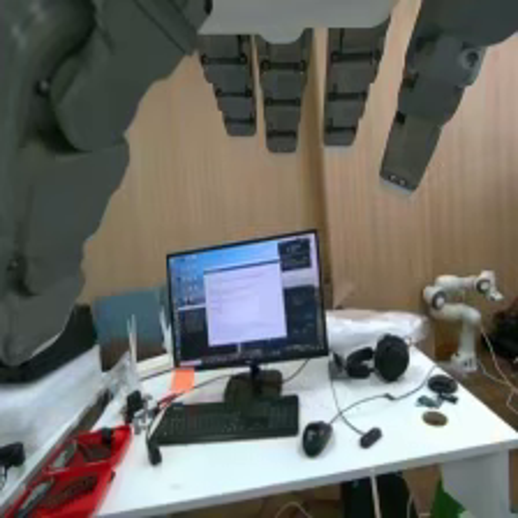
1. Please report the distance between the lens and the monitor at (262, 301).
Approximately 109.1 centimeters
